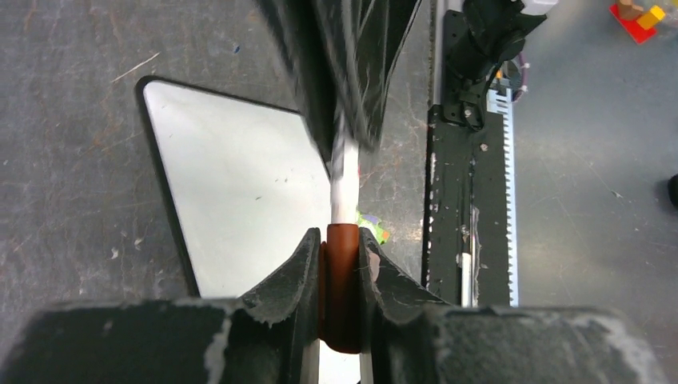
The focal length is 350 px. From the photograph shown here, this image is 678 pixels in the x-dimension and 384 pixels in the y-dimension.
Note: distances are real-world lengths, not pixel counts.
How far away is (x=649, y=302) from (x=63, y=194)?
0.763 metres

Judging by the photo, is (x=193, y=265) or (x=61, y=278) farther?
(x=61, y=278)

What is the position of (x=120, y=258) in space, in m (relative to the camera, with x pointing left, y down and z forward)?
(0.241, 0.070, 0.369)

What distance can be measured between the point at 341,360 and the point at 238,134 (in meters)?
0.226

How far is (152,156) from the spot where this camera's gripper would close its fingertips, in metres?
0.171

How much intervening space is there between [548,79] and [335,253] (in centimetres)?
59.6

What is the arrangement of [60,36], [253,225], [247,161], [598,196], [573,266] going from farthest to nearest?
1. [598,196]
2. [573,266]
3. [60,36]
4. [247,161]
5. [253,225]

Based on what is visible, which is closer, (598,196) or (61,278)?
(61,278)

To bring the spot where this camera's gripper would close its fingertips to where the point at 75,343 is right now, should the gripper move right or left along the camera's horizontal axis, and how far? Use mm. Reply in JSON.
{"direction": "left", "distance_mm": 23}

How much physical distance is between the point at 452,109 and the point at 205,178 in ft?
1.203

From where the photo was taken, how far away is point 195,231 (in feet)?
0.796

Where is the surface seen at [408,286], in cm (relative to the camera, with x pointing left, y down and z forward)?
(-1.6, 2.3, 8.5)

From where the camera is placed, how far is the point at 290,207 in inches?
13.28

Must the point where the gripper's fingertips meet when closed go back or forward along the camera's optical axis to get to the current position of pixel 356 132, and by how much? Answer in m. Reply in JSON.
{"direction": "back", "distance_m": 0.034}

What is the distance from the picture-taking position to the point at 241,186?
29.8 cm

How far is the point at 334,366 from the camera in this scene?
0.298 m

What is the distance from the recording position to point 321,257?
116 millimetres

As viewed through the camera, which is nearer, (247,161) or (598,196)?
(247,161)

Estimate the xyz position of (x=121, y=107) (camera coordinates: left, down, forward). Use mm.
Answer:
(267, -103, 412)

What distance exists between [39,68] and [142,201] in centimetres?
20.5

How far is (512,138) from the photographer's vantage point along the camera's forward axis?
0.514m

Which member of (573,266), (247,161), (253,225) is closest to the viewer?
(253,225)

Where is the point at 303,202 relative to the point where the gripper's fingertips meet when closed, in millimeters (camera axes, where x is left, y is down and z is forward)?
(40, -10, 209)

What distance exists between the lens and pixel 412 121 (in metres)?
0.489

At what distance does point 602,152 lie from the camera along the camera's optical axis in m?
0.543

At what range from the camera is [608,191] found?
523 mm

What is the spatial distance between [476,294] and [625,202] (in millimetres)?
303
